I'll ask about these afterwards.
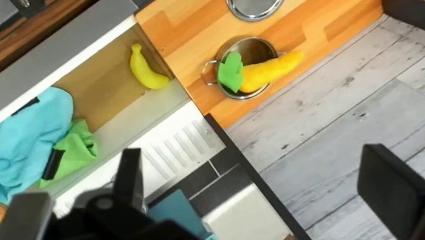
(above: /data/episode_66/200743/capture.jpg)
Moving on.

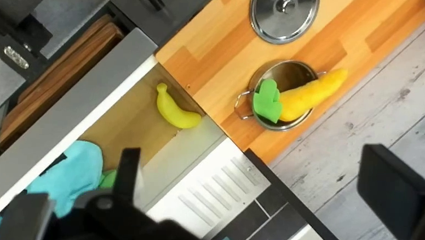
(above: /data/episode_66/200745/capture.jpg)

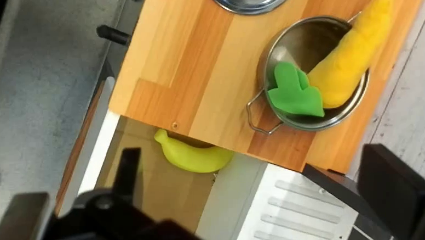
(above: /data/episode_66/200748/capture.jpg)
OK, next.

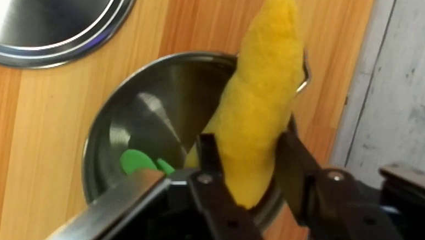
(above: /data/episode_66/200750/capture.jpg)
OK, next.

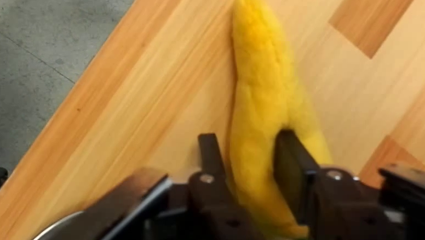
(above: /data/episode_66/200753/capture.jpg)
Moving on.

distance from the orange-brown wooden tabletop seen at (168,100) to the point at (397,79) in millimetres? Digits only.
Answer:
117
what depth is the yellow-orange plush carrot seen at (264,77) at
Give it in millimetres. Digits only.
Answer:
163
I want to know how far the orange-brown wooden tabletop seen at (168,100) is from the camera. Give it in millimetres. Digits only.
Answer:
181
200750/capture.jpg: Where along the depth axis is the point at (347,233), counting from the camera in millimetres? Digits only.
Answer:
95
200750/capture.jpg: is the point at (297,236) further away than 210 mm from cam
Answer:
nope
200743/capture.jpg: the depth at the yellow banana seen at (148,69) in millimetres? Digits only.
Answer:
672
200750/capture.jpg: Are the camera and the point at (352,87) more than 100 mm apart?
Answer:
yep
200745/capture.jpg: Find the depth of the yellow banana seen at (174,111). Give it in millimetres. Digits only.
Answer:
630
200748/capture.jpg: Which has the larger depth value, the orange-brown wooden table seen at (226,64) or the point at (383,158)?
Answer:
orange-brown wooden table seen at (226,64)
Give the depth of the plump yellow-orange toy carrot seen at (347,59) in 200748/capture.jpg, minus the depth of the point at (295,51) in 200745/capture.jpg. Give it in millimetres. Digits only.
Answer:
-195
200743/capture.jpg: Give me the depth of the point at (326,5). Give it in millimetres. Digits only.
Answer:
644
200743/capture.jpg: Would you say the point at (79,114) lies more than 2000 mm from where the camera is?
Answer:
nope
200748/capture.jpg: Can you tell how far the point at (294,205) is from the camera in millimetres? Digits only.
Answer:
436
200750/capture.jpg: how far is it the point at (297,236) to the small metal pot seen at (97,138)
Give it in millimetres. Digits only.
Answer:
114
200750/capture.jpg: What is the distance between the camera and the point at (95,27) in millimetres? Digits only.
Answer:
193
